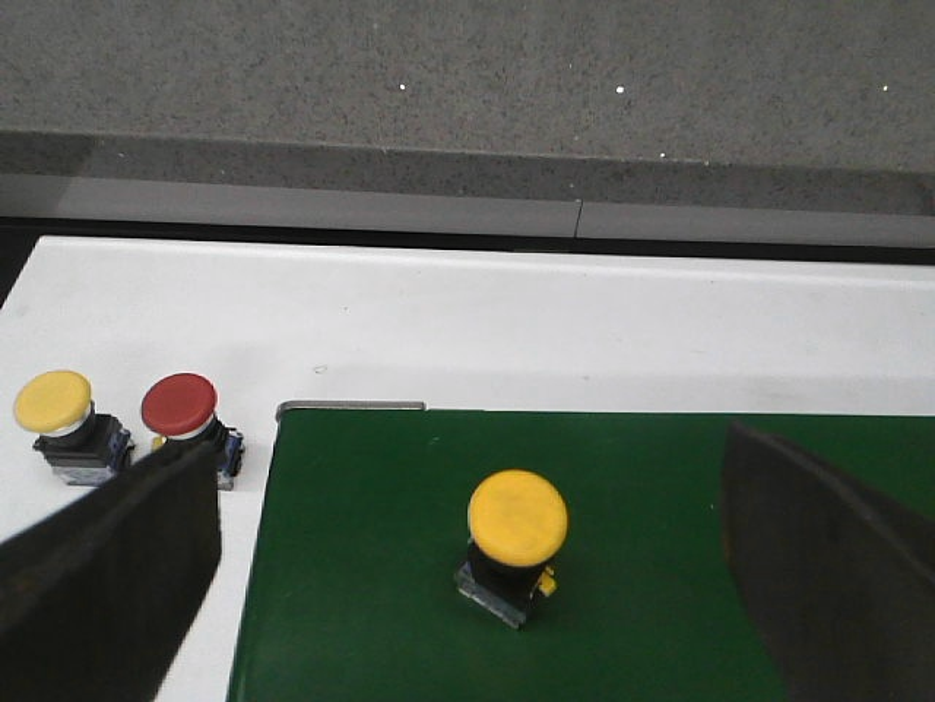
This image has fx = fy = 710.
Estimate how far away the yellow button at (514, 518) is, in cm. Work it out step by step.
Physical size ≈ 3.8 cm
Edge pixels: (469, 518), (567, 518)
Size in pixels = 567 - 469 = 98 px
Distance from the camera = focal length * physical size / size in pixels = 710 * 3.8 / 98 = 27.5 cm
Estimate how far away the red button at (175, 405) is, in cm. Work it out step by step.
Physical size ≈ 3.9 cm
Edge pixels: (142, 405), (215, 405)
Size in pixels = 215 - 142 = 73 px
Distance from the camera = focal length * physical size / size in pixels = 710 * 3.9 / 73 = 37.9 cm
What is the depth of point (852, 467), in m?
0.370
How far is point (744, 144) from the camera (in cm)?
49.3
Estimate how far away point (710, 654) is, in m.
0.313
